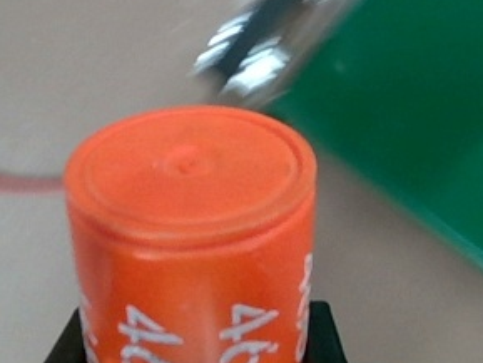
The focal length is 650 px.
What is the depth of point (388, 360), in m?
0.312
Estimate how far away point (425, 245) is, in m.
0.298
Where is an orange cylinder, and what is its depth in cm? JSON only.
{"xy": [189, 198], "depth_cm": 10.5}
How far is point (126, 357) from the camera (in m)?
0.111
